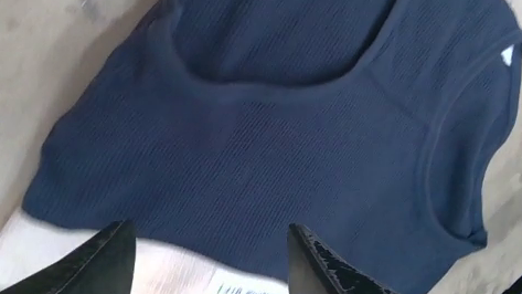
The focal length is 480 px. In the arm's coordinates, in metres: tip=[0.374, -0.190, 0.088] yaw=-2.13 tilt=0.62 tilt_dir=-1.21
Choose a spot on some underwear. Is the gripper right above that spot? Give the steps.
Underwear: pixel (289, 105)
Going straight down, the gripper lands at: (149, 151)
Gap right in the image ≈ 0.070 m
Gap up in the image ≈ 0.015 m
Image right, in the arm's axes = (cos(yaw), sin(yaw)) = (cos(-2.13), sin(-2.13)) = (-0.531, -0.848)
Image up, in the arm's axes = (-sin(yaw), cos(yaw)) = (0.848, -0.531)
Move = gap right × image right + gap up × image up = 0.070 × (-0.531, -0.848) + 0.015 × (0.848, -0.531) = (-0.024, -0.067) m
New position = tip + move = (0.374, -0.190) + (-0.024, -0.067) = (0.350, -0.257) m
Length of the move = √((-0.024)² + (-0.067)²) = 0.071 m
Lined up (within 0.02 m)? 0.071 ≥ 0.02, so no
